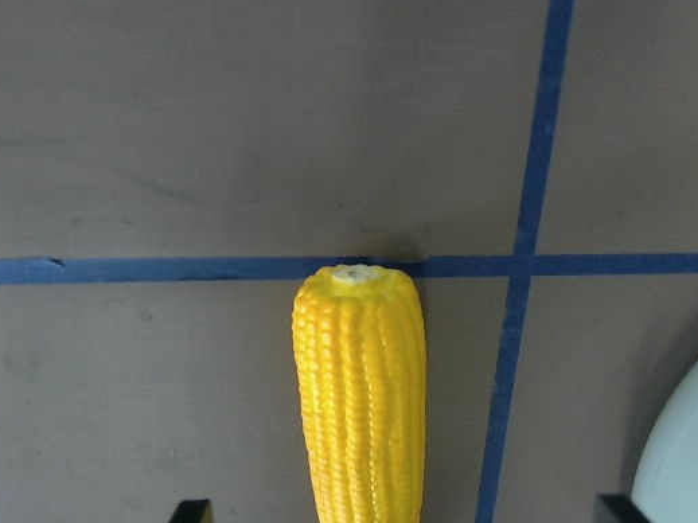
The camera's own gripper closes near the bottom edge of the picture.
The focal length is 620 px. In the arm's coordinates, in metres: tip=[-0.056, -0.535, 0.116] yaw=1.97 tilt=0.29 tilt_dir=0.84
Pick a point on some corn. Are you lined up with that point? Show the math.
Corn: pixel (359, 340)
Going straight down, the gripper lands at: (358, 378)
Gap right in the picture ≈ 0.002 m
Gap up in the picture ≈ 0.014 m
Picture right, in the arm's axes = (cos(yaw), sin(yaw)) = (cos(1.97), sin(1.97)) = (-0.389, 0.921)
Picture up, in the arm's axes = (-sin(yaw), cos(yaw)) = (-0.921, -0.389)
Move = gap right × picture right + gap up × picture up = 0.002 × (-0.389, 0.921) + 0.014 × (-0.921, -0.389) = (-0.014, -0.004) m
Target = tip + move = (-0.056, -0.535) + (-0.014, -0.004) = (-0.070, -0.539) m
Length of the move = √((-0.014)² + (-0.004)²) = 0.015 m
Lined up (within 0.02 m)? 0.015 < 0.02, so yes
